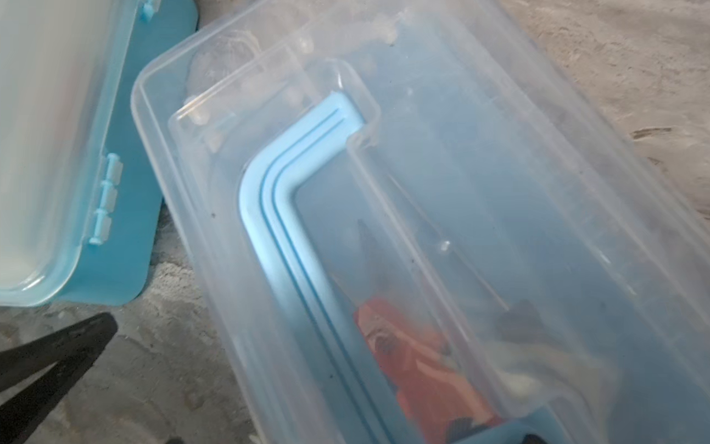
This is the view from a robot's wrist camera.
the point at (x=63, y=388) distance from viewpoint (meters): 0.157
the point at (x=191, y=307) or the point at (x=84, y=153) in front: point at (x=84, y=153)
depth of the point at (x=212, y=422) (meters): 0.216
spatial distance the point at (x=63, y=388) to the point at (x=84, y=153) (meters): 0.118
